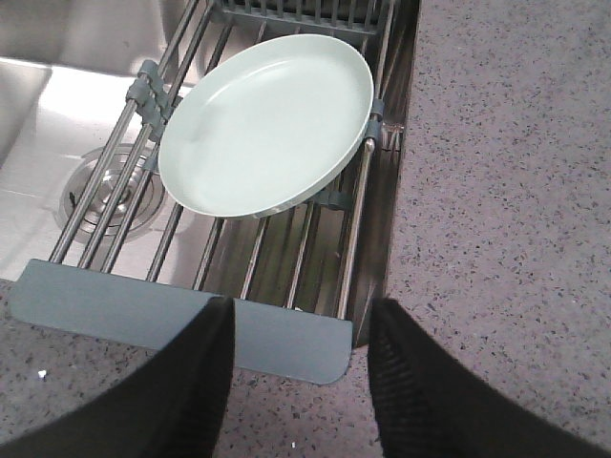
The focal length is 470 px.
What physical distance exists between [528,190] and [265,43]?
0.791ft

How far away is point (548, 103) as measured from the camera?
0.34 metres

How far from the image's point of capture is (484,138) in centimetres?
32.7

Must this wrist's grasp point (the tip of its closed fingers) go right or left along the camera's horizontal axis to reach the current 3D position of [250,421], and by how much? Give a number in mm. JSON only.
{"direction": "left", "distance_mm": 27}

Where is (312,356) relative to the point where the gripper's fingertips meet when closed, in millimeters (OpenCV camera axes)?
(4, 46, 130)

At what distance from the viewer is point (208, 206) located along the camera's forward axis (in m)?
0.35

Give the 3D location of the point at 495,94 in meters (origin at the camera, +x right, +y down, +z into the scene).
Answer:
(0.139, -0.086, 0.347)

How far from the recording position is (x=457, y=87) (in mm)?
351

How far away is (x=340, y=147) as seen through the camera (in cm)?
34.4

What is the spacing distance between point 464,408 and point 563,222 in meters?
0.26

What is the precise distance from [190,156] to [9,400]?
0.694ft

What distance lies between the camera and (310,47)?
0.39 meters

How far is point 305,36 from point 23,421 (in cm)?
32.6

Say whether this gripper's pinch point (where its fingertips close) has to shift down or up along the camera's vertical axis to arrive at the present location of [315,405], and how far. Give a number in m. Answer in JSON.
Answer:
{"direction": "down", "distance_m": 0.069}

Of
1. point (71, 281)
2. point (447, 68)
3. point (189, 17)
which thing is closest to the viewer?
point (71, 281)

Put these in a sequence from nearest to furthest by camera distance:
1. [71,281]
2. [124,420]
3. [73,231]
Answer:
[124,420]
[71,281]
[73,231]

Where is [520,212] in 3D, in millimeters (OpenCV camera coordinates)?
(136, 0, 298)

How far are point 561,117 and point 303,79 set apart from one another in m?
0.20

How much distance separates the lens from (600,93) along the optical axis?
34.8 centimetres

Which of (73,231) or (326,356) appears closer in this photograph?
(326,356)

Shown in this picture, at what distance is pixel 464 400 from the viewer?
7.4cm

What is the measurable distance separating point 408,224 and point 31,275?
22.6 cm

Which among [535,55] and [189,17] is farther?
[189,17]

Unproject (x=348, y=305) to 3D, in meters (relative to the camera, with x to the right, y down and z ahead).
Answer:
(0.028, 0.058, 0.294)

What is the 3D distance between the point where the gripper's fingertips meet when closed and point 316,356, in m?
0.14

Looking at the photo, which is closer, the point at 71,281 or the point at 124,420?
the point at 124,420

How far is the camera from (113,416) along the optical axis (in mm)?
66
